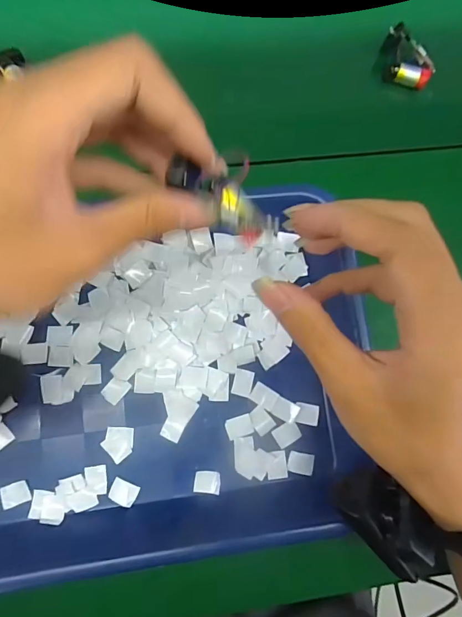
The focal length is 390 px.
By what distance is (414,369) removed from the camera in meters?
0.151

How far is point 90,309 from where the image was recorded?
0.298m

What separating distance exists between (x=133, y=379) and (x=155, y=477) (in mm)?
74

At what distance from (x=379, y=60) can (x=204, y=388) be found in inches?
13.34

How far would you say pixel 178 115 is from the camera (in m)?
0.148

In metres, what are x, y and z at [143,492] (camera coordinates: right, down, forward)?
(-0.064, 0.136, 0.285)

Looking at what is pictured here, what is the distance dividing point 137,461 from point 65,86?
0.248 meters

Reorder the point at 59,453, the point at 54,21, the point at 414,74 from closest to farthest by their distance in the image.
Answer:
1. the point at 59,453
2. the point at 414,74
3. the point at 54,21

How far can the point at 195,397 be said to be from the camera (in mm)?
294

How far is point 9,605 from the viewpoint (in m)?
0.347

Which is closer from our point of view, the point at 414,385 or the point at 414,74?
the point at 414,385

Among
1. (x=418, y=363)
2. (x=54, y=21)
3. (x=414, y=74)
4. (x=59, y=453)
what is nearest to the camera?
(x=418, y=363)

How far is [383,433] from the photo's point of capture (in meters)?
0.173

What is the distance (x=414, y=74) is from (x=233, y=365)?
0.987 ft

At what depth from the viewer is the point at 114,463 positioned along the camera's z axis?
28.4 centimetres

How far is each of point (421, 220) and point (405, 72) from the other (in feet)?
0.860

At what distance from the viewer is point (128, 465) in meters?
0.286

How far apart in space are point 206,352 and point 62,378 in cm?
10.9

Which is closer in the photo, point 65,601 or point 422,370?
point 422,370

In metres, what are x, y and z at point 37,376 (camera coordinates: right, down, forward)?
(-0.144, 0.051, 0.288)

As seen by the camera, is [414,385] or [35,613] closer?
[414,385]

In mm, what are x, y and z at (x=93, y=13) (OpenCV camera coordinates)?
(-266, -571, 747)

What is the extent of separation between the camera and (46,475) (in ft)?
0.918
